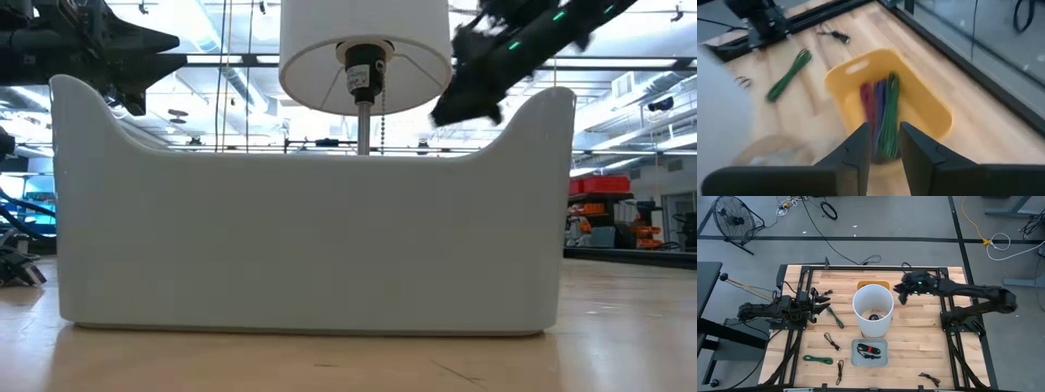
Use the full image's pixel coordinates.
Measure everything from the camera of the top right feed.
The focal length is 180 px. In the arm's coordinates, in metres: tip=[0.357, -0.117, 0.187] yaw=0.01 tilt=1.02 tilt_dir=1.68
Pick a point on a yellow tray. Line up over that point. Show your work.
Yellow tray: at (925, 109)
Where the gripper would land: (897, 189)
Error right in the picture: about 0.058 m
Error up in the picture: about 0.113 m
Picture right, in the arm's axes = (cos(yaw), sin(yaw)) = (cos(0.01), sin(0.01)) = (1.000, 0.010)
Picture up, in the arm's axes = (-sin(yaw), cos(yaw)) = (-0.010, 1.000)
Move = error right * picture right + error up * picture up = 0.058 * (1.000, 0.010) + 0.113 * (-0.010, 1.000) = (0.057, 0.114) m
Target = tip + move = (0.357, -0.117) + (0.057, 0.114) = (0.414, -0.003) m
Distance to move = sqrt(0.057^2 + 0.114^2) = 0.127 m
Lined up before the move (within 0.02 m)? 0.127 >= 0.02, so no
